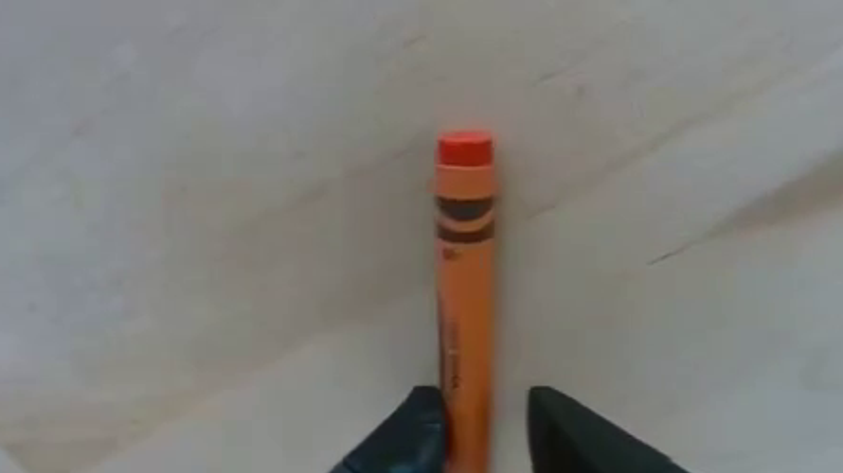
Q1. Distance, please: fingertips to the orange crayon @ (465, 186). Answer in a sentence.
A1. The separation between the fingertips and the orange crayon @ (465, 186) measures 43 millimeters.

